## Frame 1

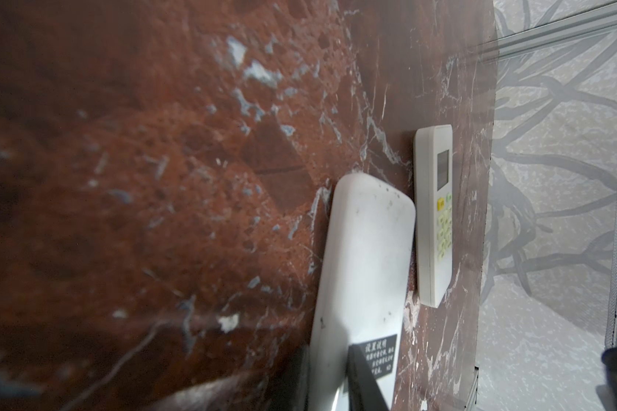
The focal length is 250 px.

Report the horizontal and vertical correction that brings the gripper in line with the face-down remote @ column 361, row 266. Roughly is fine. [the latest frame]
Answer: Right: 1 cm, then up: 3 cm.
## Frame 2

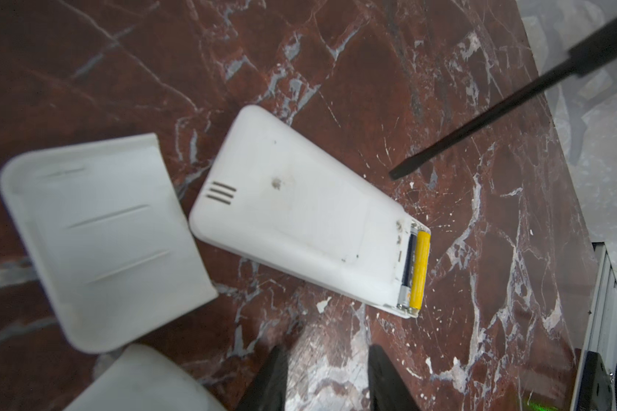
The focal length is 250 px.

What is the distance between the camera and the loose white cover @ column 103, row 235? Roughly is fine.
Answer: Around 8 cm.
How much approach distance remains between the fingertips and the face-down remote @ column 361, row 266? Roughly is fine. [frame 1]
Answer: Around 2 cm.
